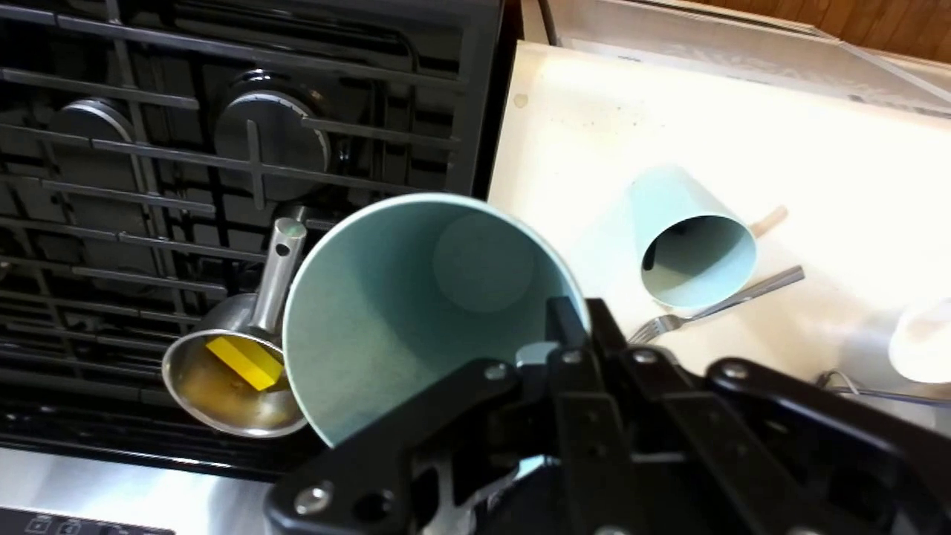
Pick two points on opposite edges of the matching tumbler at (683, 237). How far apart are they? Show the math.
Actual span ≈ 8.7 cm
Endpoints: (641, 282), (719, 201)
Span in pixels = √((719 − 641)² + (282 − 201)²) = 112 px
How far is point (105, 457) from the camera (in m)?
0.683
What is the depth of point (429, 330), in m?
0.245
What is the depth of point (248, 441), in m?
0.699
